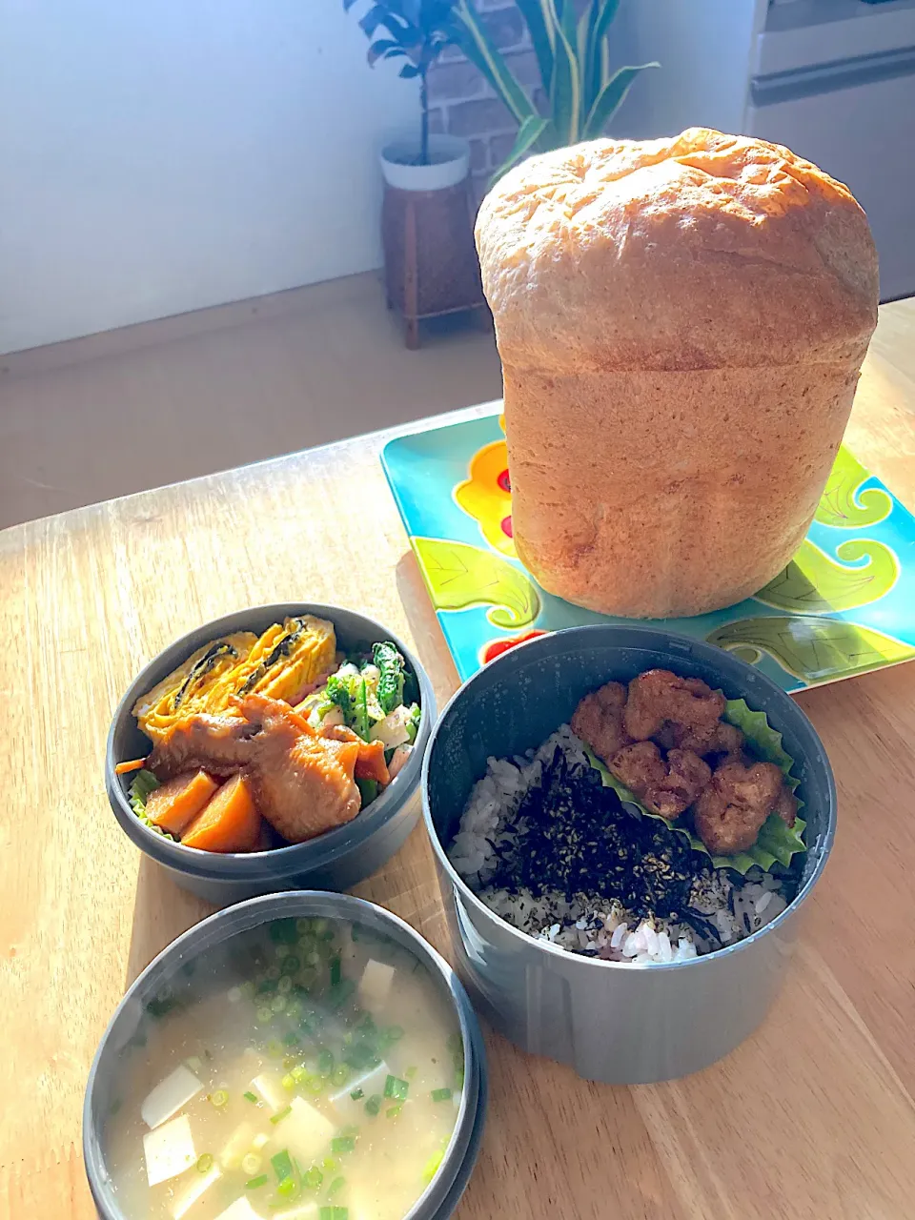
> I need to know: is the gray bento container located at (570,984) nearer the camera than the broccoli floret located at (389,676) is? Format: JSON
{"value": true}
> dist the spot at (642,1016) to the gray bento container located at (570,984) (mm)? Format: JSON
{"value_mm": 23}
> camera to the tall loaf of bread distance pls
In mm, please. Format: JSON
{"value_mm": 489}
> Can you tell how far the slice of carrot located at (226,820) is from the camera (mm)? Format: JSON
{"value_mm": 465}
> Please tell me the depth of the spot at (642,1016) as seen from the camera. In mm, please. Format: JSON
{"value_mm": 406}
